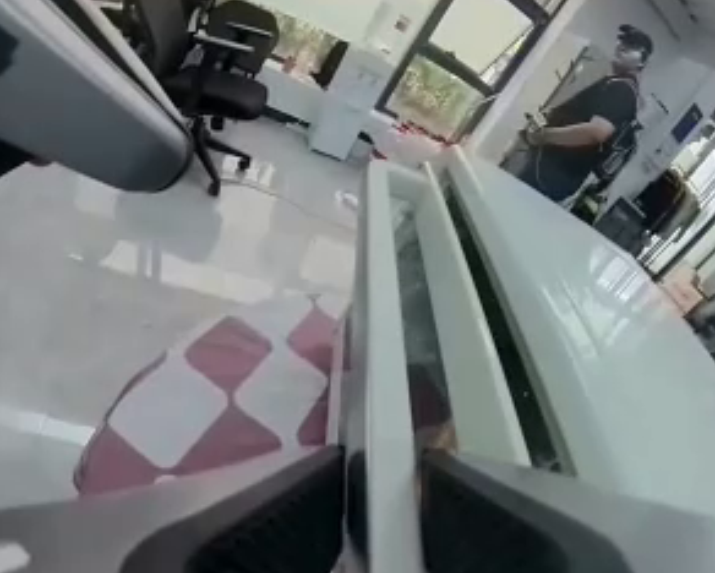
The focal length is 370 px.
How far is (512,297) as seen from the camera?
150mm

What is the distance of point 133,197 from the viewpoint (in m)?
1.478

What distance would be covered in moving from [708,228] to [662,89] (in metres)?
2.234

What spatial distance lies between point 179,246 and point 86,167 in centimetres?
150.0

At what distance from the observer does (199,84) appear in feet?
4.454

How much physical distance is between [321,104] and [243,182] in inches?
40.44

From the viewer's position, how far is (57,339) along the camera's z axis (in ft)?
3.081

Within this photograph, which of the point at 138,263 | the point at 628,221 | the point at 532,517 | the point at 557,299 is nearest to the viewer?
the point at 532,517

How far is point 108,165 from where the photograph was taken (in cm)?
9.7

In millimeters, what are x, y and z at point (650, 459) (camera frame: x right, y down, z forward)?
(106, 66, 106)

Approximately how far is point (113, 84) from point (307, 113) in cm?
295.5

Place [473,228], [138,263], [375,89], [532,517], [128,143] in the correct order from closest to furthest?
[532,517]
[128,143]
[473,228]
[138,263]
[375,89]

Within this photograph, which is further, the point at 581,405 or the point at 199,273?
the point at 199,273

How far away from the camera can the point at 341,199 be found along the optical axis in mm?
2355

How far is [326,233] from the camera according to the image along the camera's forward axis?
2010 mm

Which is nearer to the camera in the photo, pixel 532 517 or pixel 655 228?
pixel 532 517

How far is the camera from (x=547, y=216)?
0.780 feet

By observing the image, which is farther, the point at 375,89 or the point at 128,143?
the point at 375,89

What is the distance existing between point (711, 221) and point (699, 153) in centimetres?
106.2

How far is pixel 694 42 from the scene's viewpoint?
7.244 ft

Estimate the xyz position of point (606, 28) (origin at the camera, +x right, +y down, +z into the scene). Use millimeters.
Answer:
(2041, -2142, 2266)

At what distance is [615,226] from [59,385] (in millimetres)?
4308

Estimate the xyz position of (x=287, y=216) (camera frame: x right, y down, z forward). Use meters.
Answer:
(-0.378, -0.373, 1.953)
